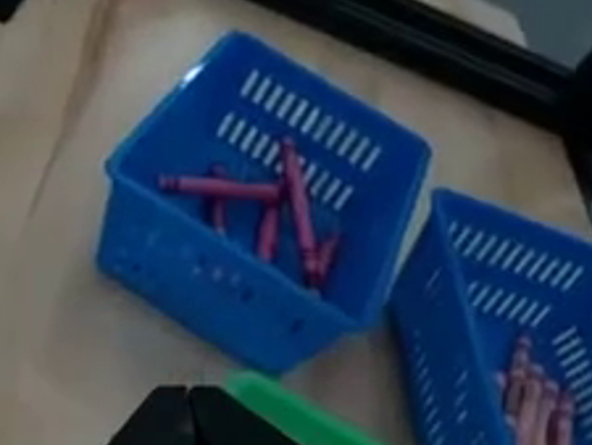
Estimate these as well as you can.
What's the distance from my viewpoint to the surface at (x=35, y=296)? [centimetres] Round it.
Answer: Roughly 32 centimetres.
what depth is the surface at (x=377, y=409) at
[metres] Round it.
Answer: Roughly 0.37 metres.
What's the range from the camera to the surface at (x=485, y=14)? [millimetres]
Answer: Roughly 759 millimetres.
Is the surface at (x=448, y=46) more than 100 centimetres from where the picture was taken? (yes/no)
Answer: No.
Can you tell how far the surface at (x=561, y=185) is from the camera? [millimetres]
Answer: Roughly 605 millimetres.
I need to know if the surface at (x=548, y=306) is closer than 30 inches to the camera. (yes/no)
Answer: Yes.
